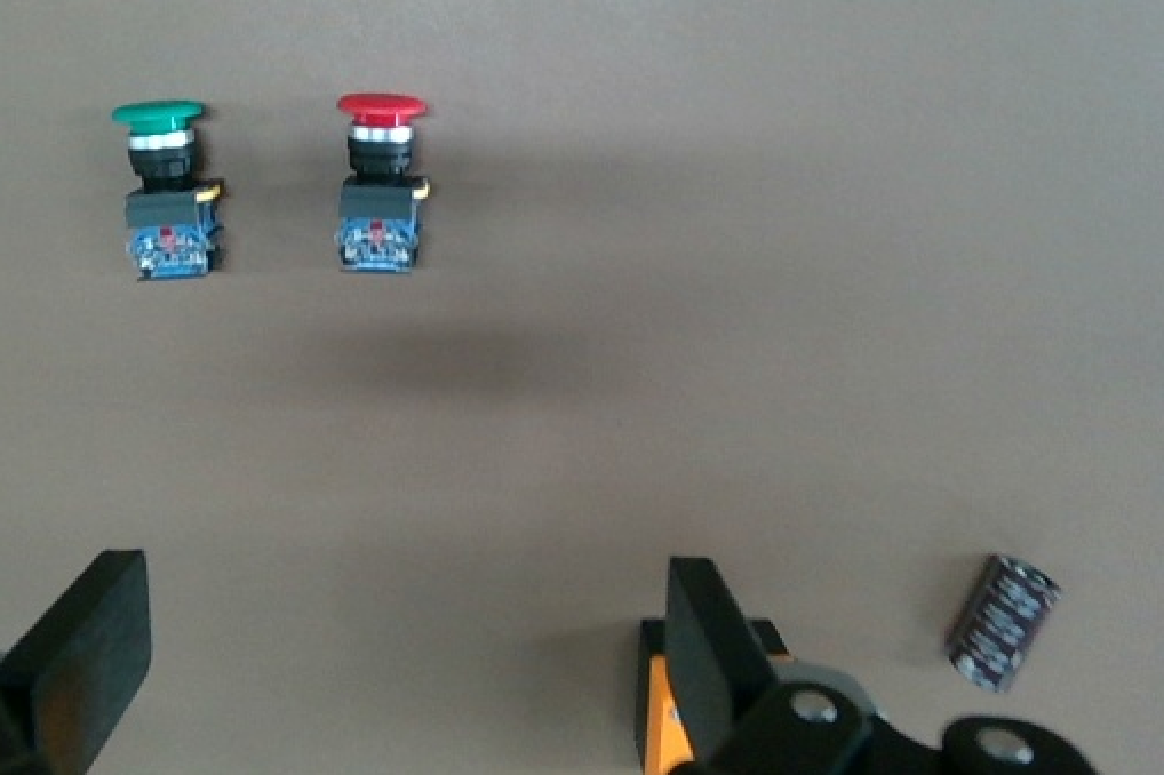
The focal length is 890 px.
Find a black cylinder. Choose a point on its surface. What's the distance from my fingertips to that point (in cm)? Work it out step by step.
Where the fingertips would meet: at (416, 579), depth ~ 16.4 cm
Black cylinder: at (1000, 622), depth ~ 44.3 cm
Forward = object depth - fingertip depth = 44.3 - 16.4 = 27.9 cm
Right of the fingertips ~ 27.7 cm
Down from the fingertips ~ 12.5 cm
Distance = sqrt(forward**2 + right**2 + down**2) = sqrt(27.9**2 + 27.7**2 + 12.5**2) = 41.3 cm
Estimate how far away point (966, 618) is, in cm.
46.1
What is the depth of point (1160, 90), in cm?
40.5
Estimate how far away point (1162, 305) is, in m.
0.43
